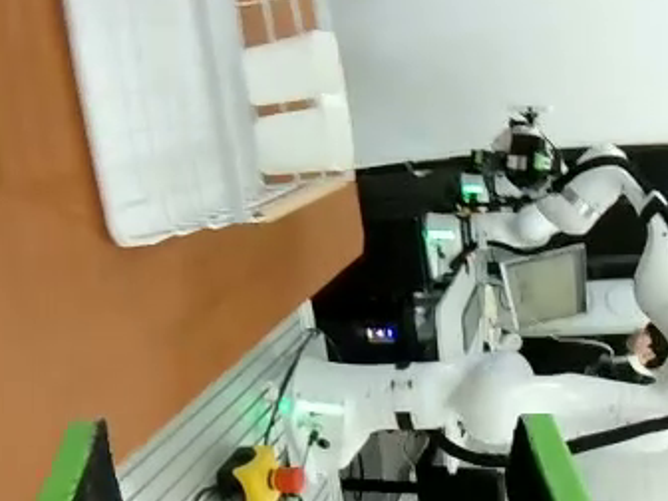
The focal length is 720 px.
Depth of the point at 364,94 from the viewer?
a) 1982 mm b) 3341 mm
a
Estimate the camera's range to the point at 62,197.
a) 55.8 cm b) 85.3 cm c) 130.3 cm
a
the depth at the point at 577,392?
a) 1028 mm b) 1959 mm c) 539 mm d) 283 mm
a
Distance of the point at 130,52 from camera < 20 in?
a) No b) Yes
a
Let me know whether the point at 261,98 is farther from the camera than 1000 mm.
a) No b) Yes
a
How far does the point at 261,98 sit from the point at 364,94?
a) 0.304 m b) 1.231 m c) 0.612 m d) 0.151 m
b
